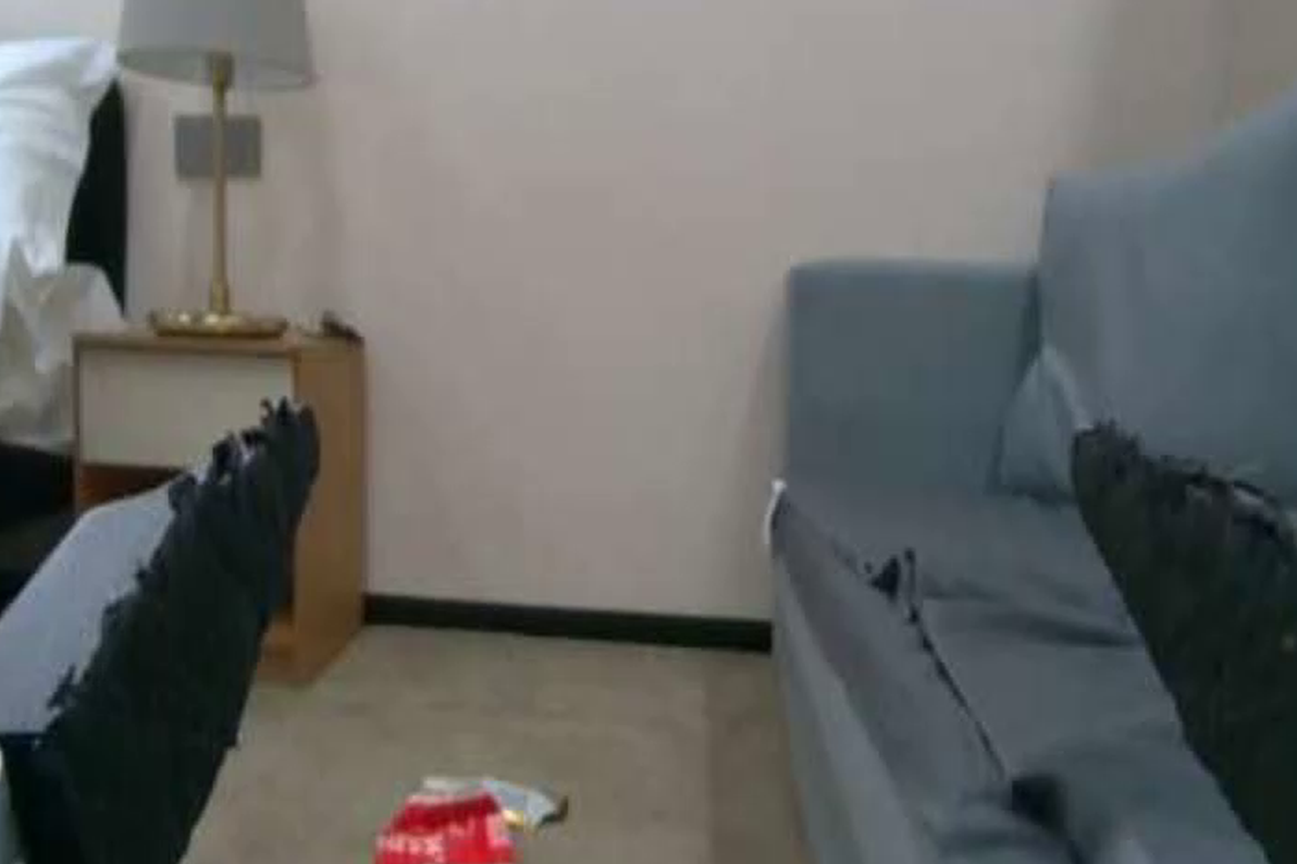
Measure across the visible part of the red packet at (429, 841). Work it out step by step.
Actual span ≈ 15.8 cm
Opposite edges: (377, 845), (511, 836)
Span in pixels = √((511 - 377)² + (845 - 836)²) = 134 px
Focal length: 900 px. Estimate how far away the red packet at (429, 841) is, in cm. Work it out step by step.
Depth = focal length · actual span / span in pixels = 900 · 15.8 / 134 = 106.1 cm
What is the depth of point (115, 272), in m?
1.824
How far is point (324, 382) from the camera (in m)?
1.612
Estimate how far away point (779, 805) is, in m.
1.273
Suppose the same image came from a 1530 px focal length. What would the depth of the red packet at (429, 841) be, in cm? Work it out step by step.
Depth = focal length · actual span / span in pixels = 1530 · 15.8 / 134 = 180.4 cm
